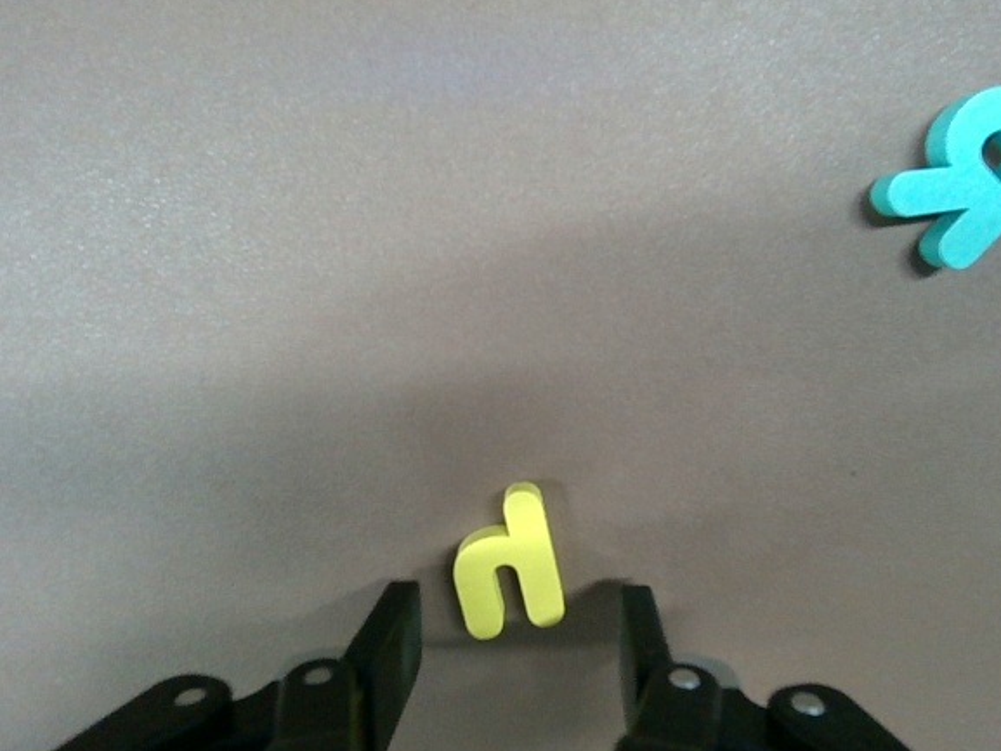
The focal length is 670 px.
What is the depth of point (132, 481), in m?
0.152
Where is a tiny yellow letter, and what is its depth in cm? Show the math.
Position in the image: (512, 559)
Edges: (451, 573), (554, 550)
Span in pixels = sqrt((554 - 451)**2 + (573 - 550)**2) = 106 px
Actual span ~ 2.4 cm
Distance from the camera = focal length * actual span / span in pixels = 670 * 2.4 / 106 = 15.2 cm
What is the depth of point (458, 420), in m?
0.152
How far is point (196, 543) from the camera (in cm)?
15.6
